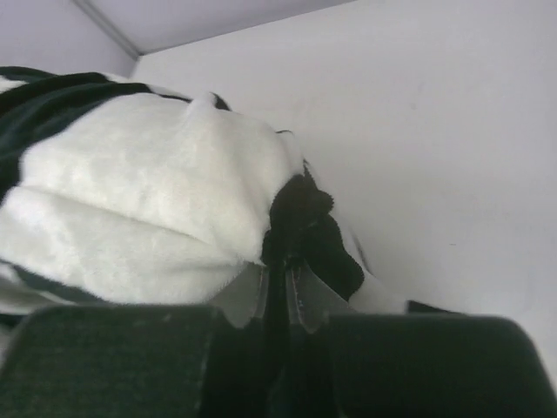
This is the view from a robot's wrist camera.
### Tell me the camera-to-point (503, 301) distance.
402 mm

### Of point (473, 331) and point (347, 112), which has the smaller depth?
Point (473, 331)

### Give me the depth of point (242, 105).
747 mm

